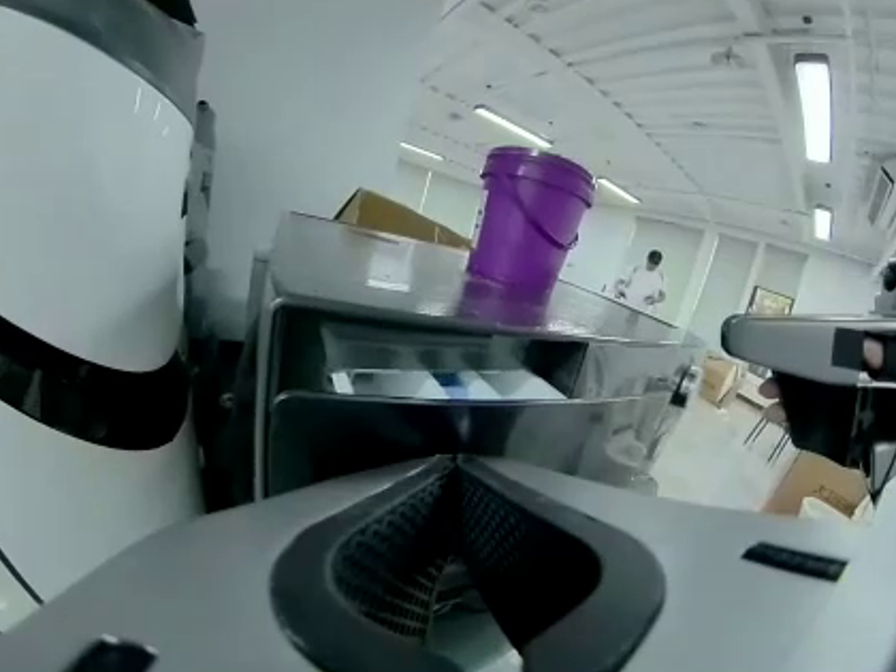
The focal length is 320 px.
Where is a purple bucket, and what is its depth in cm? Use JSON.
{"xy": [538, 203], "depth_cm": 39.4}
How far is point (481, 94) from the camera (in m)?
3.55
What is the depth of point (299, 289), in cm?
14.7
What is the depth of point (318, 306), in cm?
14.1
